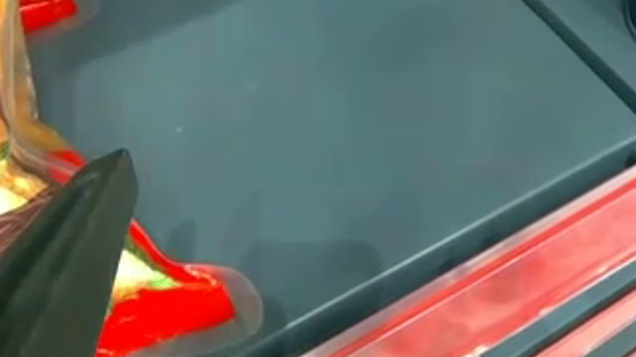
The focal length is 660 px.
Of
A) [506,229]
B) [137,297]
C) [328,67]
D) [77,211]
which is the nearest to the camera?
[77,211]

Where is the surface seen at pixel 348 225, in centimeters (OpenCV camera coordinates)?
(1.0, 1.6, 21.2)

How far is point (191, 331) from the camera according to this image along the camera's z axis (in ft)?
0.63

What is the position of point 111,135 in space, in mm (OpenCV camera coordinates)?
(-72, -15, 234)

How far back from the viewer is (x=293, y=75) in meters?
0.25

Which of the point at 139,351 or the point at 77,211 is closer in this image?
the point at 77,211

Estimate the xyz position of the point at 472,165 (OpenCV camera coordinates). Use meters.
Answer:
(0.053, -0.004, 0.223)

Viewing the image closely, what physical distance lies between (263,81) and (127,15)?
0.07m

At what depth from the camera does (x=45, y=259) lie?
0.326 ft

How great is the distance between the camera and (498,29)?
25.7cm

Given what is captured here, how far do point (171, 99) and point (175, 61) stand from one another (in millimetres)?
18

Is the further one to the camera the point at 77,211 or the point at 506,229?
the point at 506,229

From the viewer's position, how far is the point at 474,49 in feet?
0.82

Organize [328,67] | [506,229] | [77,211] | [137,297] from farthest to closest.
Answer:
[328,67] > [506,229] > [137,297] > [77,211]

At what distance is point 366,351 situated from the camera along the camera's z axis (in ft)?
0.65

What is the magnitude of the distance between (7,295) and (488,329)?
0.16m

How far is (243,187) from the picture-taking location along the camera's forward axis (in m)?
0.22

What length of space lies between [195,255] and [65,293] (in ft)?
0.36

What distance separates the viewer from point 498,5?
26.3 centimetres

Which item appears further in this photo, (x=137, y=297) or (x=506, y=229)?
(x=506, y=229)

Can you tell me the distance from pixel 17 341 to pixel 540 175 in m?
0.18

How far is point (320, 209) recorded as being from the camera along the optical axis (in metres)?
0.22

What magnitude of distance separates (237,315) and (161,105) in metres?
0.09
